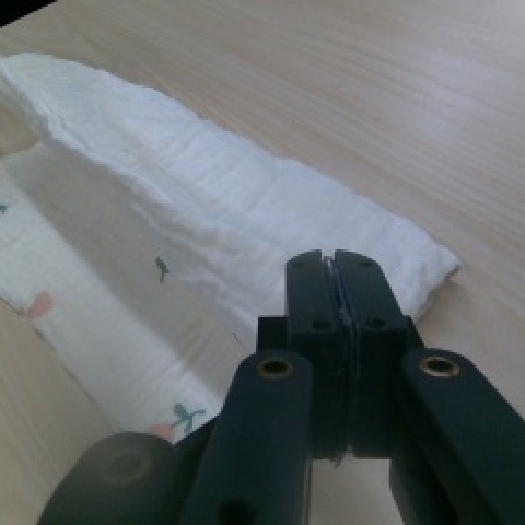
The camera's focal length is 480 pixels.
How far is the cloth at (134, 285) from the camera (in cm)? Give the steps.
Actual span ≈ 13.2 cm
Edge pixels: (85, 385), (214, 124)
Apparent span = √((214 − 85)² + (385 − 124)²) = 291 px
Depth = focal length × actual span ÷ apparent span = 480 × 13.2 ÷ 291 = 21.8 cm
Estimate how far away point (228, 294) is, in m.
0.17
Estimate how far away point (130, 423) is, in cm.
18.6
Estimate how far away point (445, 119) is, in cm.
26.4
